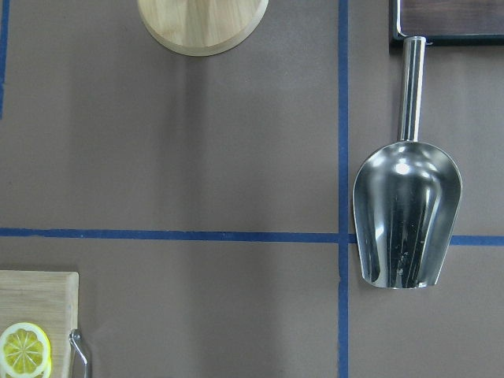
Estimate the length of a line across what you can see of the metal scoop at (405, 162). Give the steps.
True span ≈ 8.0 cm
Opposite edges: (372, 154), (460, 176)
Apparent span = √((460 - 372)² + (176 - 154)²) = 91 px
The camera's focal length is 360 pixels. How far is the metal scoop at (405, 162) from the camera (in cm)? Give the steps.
Depth = focal length × true span / apparent span = 360 × 8.0 / 91 = 31.6 cm
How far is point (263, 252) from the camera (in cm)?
38.7
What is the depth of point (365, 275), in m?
0.356
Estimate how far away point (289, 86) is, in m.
0.395
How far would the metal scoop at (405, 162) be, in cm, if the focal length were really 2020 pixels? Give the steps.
Depth = focal length × true span / apparent span = 2020 × 8.0 / 91 = 177.6 cm
